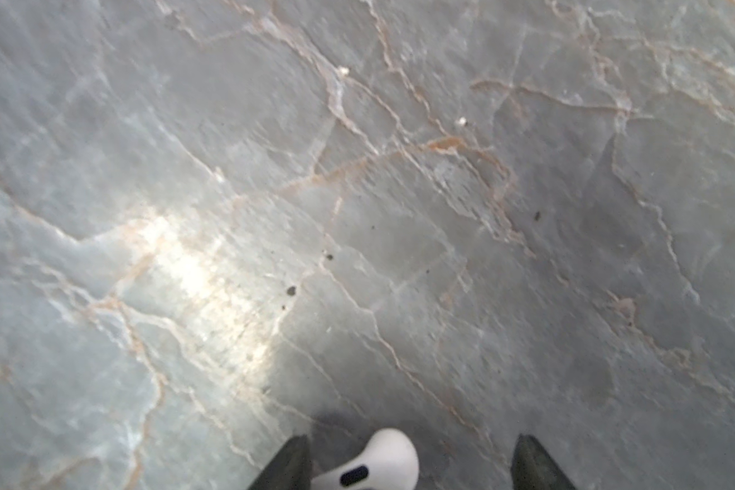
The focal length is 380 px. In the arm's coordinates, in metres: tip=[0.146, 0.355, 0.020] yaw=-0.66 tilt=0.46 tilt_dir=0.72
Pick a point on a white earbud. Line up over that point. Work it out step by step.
White earbud: at (385, 471)
Spot straight below the gripper: (407, 457)
Gap right in the picture ≈ -0.006 m
Gap up in the picture ≈ -0.002 m
Picture right, in the arm's axes = (cos(yaw), sin(yaw)) = (cos(-0.66), sin(-0.66)) = (0.790, -0.613)
Picture up, in the arm's axes = (-sin(yaw), cos(yaw)) = (0.613, 0.790)
Move = gap right * picture right + gap up * picture up = -0.006 * (0.790, -0.613) + (-0.002) * (0.613, 0.790) = (-0.006, 0.002) m
New position = tip + move = (0.146, 0.355) + (-0.006, 0.002) = (0.140, 0.357) m
Distance to move = sqrt((-0.006)^2 + 0.002^2) = 0.006 m
Already lined up (within 0.02 m)? 0.006 < 0.02, so yes
